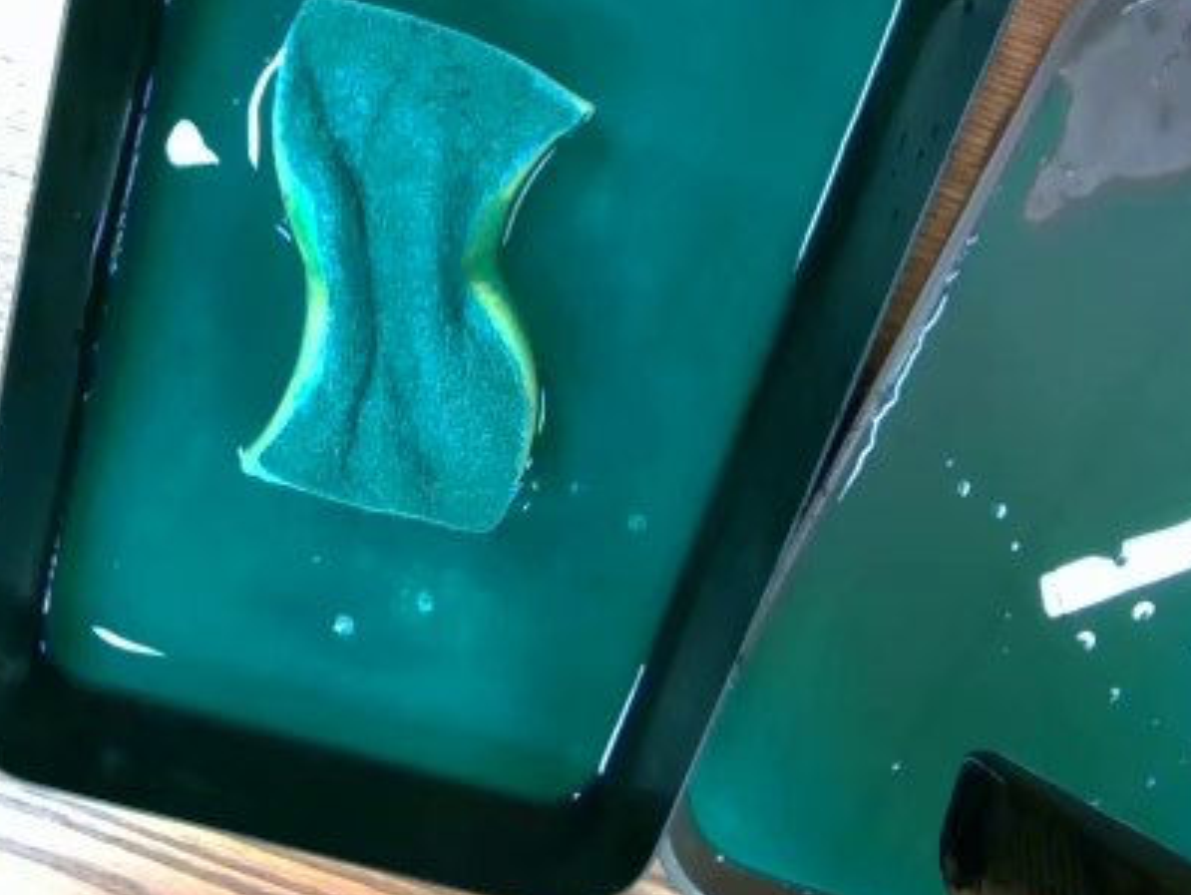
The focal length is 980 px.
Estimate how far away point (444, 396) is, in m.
0.23
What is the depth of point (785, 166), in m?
0.24
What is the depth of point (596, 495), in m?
0.27
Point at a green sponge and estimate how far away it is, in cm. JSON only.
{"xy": [423, 121], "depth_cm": 21.1}
